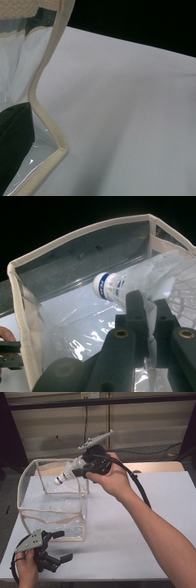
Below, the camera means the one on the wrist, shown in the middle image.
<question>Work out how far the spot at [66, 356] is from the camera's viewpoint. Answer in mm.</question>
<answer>Around 365 millimeters.</answer>
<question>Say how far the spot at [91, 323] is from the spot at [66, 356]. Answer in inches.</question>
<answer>About 3 inches, straight-line.</answer>
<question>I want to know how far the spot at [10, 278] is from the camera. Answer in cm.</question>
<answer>Around 23 centimeters.</answer>
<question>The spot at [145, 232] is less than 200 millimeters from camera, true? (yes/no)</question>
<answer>no</answer>
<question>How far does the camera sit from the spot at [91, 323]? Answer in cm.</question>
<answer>Depth: 41 centimeters.</answer>
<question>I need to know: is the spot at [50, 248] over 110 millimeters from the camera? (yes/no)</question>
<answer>yes</answer>
